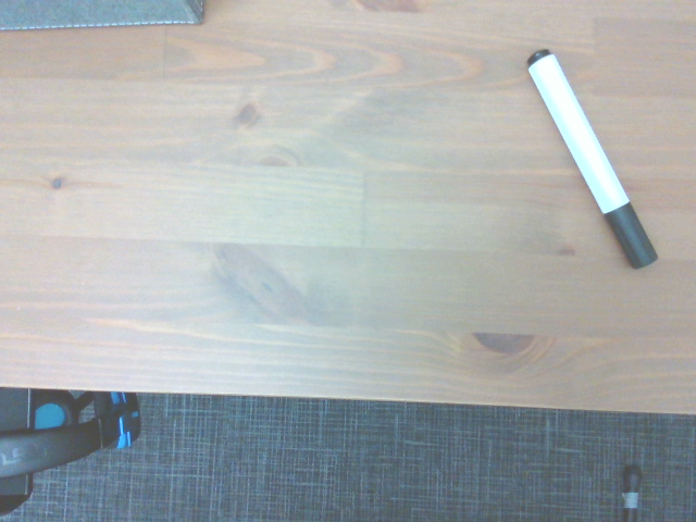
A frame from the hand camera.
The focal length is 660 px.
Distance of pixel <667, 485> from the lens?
1023 millimetres
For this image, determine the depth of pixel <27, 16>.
371 millimetres
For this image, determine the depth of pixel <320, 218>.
377 millimetres
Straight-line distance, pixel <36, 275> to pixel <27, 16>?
145 millimetres
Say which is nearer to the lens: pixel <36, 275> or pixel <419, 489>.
pixel <36, 275>
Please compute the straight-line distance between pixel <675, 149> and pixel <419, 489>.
782 millimetres
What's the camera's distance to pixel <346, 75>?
381 millimetres
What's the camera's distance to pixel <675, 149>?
376 millimetres
